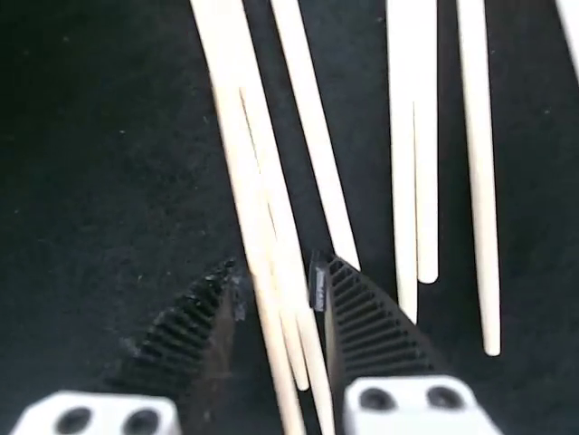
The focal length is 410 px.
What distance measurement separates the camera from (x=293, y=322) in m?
0.121

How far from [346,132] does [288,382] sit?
0.257 feet

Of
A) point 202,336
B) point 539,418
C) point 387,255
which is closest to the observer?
point 202,336

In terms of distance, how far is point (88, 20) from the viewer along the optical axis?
3.72 inches

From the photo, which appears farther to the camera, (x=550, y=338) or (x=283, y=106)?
(x=550, y=338)

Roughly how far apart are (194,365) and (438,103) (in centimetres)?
8.7

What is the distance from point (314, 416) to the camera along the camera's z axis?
0.136 m

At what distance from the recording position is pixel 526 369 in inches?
5.50

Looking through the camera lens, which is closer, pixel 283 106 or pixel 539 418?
pixel 283 106

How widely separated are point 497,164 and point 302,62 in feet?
0.202

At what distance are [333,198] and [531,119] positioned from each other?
0.191 ft

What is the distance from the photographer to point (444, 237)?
121 millimetres

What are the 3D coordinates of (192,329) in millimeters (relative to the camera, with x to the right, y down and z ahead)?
(-21, 27, 96)

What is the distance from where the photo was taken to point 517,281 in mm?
128

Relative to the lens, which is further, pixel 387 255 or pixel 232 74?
pixel 387 255

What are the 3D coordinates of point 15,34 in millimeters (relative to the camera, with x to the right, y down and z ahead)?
(-62, -41, 94)

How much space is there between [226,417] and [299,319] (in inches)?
1.69

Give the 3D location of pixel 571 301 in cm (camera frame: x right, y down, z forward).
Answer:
(9.3, 2.9, 13.3)

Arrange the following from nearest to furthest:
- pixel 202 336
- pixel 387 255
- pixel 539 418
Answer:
pixel 202 336, pixel 387 255, pixel 539 418

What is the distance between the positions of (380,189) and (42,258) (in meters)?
0.094

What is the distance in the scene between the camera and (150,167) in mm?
106

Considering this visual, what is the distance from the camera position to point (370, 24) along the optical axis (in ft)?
0.329

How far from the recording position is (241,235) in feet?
0.374
